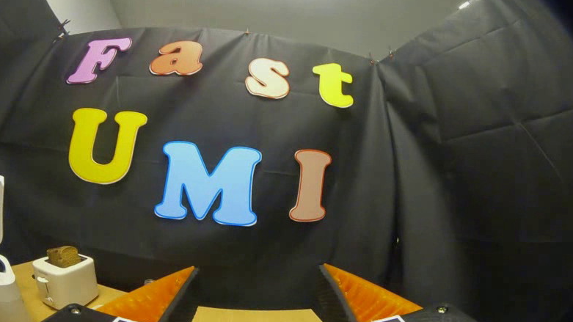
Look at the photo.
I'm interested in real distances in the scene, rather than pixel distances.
[request] distance the spot at (389, 61) and the spot at (453, 180)
Roughly is fine.
[reply] Best guess: 84 centimetres.
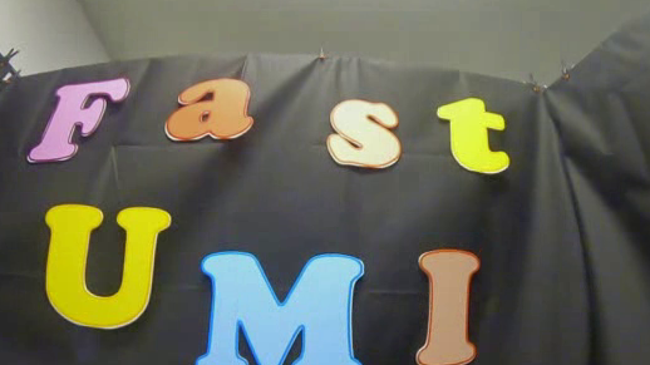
[request] distance the spot at (90, 42) and the spot at (488, 14)
Roughly is fine.
[reply] Best guess: 267 centimetres.
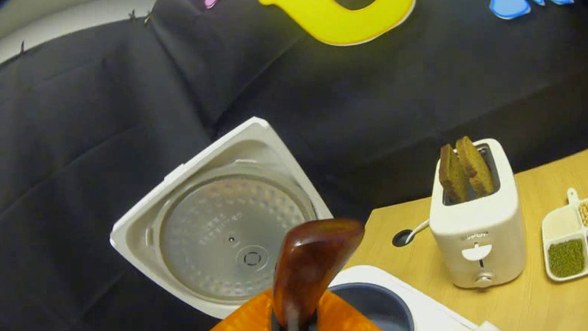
[request] distance the spot at (408, 181) and the spot at (380, 102)
Roughly is fine.
[reply] Best guess: 26 centimetres.
